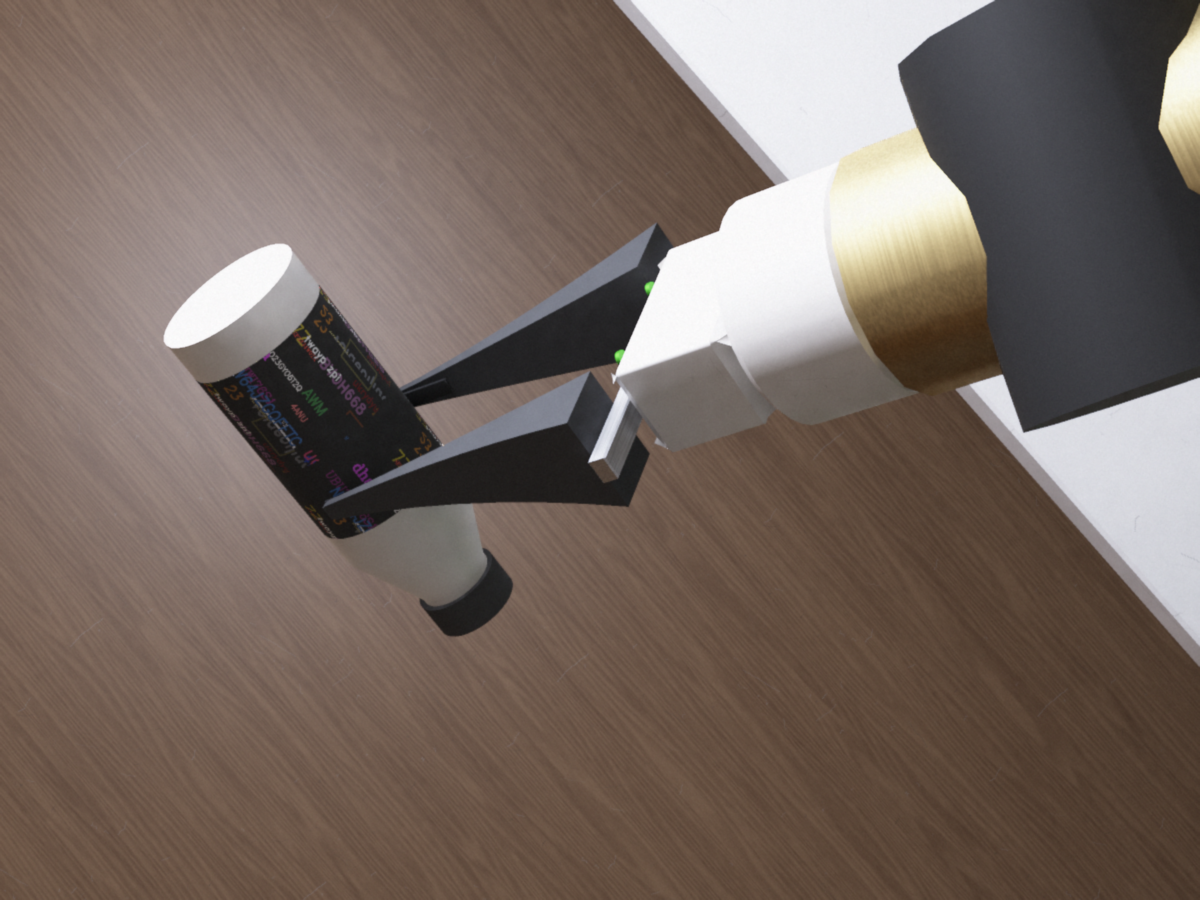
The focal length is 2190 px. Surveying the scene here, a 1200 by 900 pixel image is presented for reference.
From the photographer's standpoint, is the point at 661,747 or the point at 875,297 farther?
the point at 661,747

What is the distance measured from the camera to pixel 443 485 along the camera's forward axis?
67.3 centimetres

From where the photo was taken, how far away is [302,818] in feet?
5.296

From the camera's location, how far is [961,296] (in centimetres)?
57.1

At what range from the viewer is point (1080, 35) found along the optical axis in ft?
1.756

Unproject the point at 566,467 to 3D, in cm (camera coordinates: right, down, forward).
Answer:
(-1.0, 0.5, 63.6)

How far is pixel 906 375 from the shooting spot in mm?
595

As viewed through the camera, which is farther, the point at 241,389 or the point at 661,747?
the point at 661,747

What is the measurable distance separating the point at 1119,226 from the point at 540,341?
0.225 m

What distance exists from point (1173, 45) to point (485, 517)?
114.0 cm

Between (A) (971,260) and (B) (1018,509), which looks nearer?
(A) (971,260)

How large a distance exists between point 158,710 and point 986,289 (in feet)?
3.799

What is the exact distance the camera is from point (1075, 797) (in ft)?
5.370

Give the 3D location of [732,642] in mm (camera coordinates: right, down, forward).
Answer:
(99, 144, 1639)

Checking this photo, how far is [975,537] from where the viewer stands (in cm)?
165.4

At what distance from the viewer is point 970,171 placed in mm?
558

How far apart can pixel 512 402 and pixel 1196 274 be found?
1142mm
